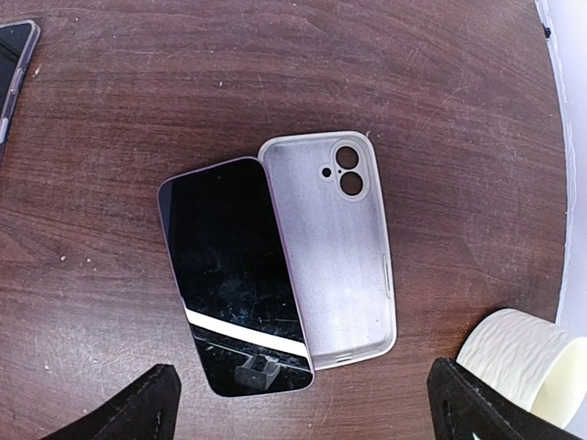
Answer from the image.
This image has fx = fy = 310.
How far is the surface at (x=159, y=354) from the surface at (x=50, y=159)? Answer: 156 mm.
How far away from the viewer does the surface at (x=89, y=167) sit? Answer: 176 mm.
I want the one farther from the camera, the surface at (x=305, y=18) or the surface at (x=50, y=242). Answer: The surface at (x=305, y=18).
